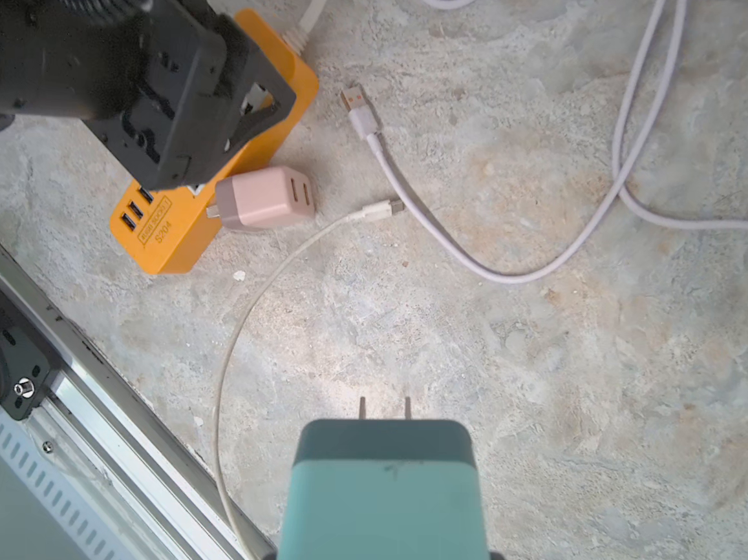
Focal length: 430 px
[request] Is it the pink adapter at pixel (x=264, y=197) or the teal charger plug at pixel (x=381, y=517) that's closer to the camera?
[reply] The teal charger plug.
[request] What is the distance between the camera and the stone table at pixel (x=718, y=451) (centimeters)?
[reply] Approximately 24.2 centimeters.
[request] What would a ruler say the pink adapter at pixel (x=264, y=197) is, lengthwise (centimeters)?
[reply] Estimated 6.2 centimeters.
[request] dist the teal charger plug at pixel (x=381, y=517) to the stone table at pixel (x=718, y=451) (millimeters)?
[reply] 251 millimeters or so.
